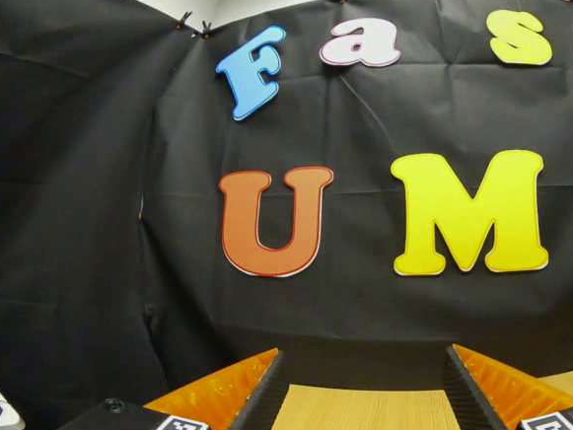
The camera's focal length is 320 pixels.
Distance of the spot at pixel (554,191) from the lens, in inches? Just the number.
19.4

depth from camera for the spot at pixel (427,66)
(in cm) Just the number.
69.0

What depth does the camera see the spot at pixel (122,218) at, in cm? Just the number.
73.7

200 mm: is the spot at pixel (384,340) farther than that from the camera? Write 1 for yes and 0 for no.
1

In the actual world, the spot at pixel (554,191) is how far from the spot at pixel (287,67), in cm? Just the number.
82.9

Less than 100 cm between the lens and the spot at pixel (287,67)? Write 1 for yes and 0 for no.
1

